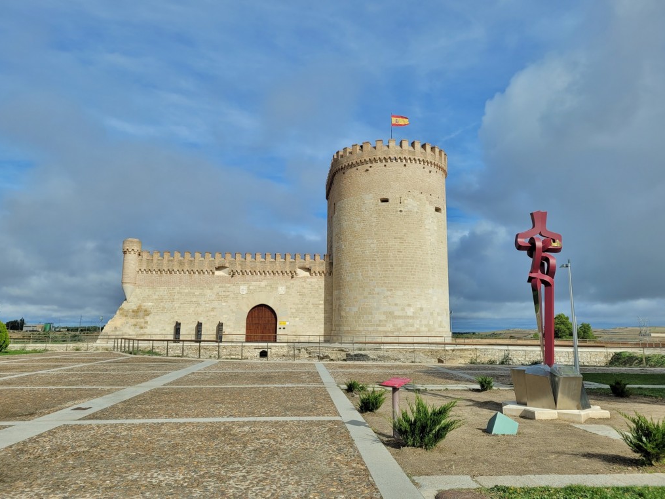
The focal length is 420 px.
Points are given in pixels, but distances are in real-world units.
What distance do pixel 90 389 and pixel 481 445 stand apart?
30.2 ft

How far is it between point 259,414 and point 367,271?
20398 millimetres

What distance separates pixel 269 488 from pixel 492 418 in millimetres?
4001

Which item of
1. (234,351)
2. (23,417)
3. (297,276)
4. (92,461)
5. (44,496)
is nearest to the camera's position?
(44,496)

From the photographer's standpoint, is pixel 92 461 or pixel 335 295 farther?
pixel 335 295

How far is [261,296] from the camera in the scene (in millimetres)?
31169

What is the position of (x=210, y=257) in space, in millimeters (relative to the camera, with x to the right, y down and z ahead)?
(-9019, 584, 31398)

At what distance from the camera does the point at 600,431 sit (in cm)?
687

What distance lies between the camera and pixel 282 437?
6.05 metres

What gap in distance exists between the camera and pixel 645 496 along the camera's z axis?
156 inches

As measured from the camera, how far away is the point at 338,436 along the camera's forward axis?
6132 millimetres

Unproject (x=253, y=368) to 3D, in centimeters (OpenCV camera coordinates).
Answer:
(-294, 440, 1572)

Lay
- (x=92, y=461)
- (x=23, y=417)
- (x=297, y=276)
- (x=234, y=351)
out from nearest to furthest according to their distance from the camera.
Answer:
(x=92, y=461)
(x=23, y=417)
(x=234, y=351)
(x=297, y=276)

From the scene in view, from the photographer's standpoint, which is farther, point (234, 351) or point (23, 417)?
point (234, 351)

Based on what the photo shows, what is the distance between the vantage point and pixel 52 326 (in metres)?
40.4

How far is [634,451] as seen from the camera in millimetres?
5174

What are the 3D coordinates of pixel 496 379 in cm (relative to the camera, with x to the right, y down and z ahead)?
(538, 426, 1384)

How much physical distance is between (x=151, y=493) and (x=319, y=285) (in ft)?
89.7

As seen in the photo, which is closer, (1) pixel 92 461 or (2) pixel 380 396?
(1) pixel 92 461

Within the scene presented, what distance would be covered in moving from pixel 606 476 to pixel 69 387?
451 inches

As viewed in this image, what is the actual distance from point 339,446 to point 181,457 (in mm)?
1982

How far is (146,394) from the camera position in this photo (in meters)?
9.72

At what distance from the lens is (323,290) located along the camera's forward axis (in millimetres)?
31377
